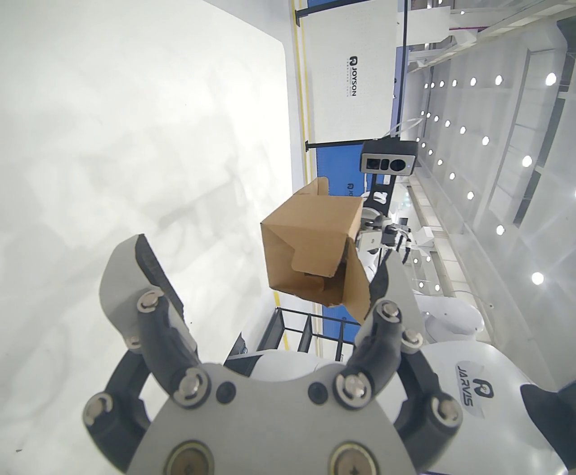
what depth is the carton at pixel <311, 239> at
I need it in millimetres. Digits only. 184
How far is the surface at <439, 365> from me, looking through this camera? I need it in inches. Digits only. 15.6
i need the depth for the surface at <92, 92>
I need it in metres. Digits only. 0.175
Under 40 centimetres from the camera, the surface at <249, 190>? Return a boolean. false
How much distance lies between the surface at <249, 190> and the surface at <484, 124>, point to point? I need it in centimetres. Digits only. 620.4
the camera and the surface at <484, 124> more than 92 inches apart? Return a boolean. true
